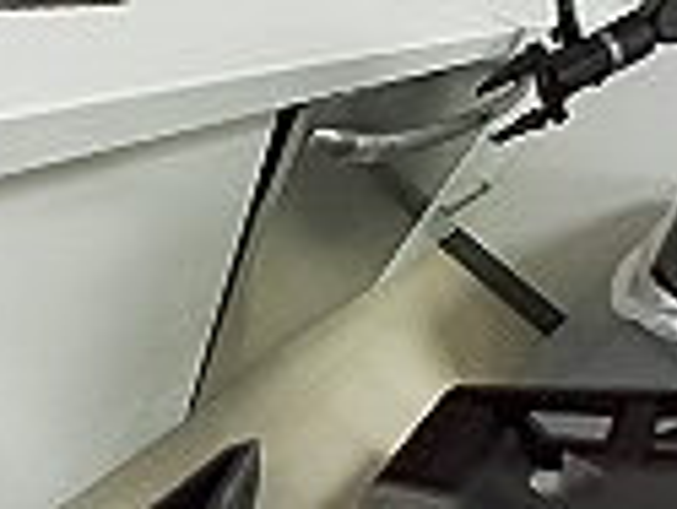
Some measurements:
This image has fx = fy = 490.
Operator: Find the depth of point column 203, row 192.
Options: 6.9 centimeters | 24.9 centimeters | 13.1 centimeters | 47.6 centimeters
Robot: 47.6 centimeters
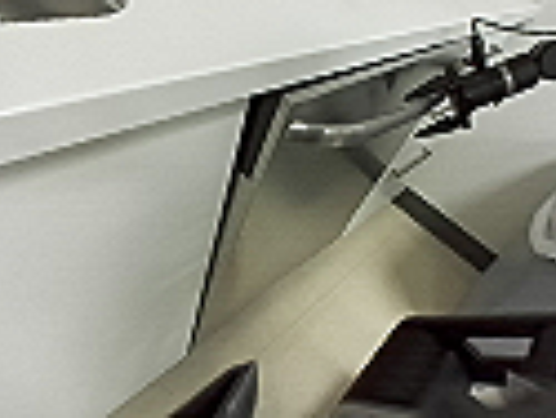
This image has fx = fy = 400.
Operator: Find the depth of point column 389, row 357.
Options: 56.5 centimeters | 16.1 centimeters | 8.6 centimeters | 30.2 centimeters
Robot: 56.5 centimeters
